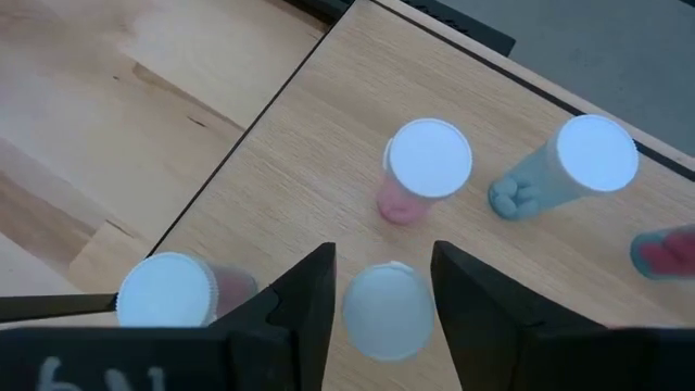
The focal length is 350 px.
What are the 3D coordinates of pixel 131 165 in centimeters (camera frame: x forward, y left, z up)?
(21.9, 13.9, 2.1)

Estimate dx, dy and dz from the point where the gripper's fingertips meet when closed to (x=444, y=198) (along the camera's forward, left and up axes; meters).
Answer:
(0.001, -0.018, 0.019)

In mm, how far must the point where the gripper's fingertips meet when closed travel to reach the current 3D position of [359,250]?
56

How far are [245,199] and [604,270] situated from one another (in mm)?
172

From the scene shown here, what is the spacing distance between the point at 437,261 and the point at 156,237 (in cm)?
17.9

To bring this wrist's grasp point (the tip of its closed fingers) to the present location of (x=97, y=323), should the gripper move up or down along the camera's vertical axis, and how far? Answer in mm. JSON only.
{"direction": "down", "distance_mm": 52}

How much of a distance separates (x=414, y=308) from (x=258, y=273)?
91 millimetres

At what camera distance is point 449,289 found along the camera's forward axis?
3.51 inches

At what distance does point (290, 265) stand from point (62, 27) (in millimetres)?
244

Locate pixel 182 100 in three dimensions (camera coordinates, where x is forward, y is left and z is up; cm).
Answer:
(23.1, 11.2, 6.5)

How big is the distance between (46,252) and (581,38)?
5.041 ft

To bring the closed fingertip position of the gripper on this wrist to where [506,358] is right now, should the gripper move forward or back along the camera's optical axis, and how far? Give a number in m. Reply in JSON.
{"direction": "back", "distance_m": 0.046}

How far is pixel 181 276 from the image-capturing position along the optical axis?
10.0cm

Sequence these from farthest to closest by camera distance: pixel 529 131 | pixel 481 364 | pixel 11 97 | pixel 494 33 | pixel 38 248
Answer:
pixel 494 33, pixel 11 97, pixel 38 248, pixel 529 131, pixel 481 364

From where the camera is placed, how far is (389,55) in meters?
0.19

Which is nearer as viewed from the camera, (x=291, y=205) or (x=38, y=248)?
(x=291, y=205)

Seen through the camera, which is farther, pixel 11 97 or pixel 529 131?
pixel 11 97

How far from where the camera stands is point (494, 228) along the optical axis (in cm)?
16.8

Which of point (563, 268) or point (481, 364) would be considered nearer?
point (481, 364)

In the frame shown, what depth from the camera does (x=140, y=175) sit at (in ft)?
0.71

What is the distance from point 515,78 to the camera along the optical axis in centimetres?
21.6

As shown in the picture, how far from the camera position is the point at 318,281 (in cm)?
7.8

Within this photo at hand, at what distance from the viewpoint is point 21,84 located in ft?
0.76

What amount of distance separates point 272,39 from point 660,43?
1.56 meters

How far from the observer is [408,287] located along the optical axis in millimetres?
93

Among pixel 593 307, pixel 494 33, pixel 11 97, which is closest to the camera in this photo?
pixel 593 307

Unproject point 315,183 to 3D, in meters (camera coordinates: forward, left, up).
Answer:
(0.172, 0.018, 0.007)
